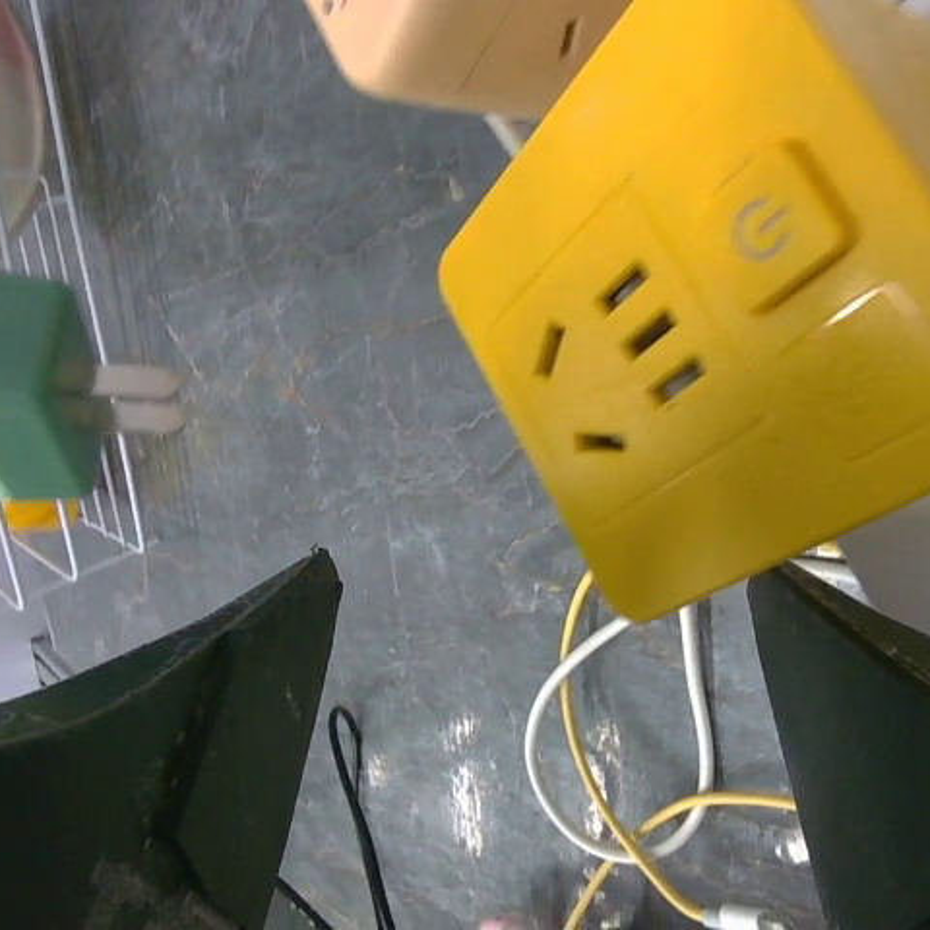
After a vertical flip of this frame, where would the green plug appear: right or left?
Left.

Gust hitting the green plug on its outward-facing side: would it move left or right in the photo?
Right.

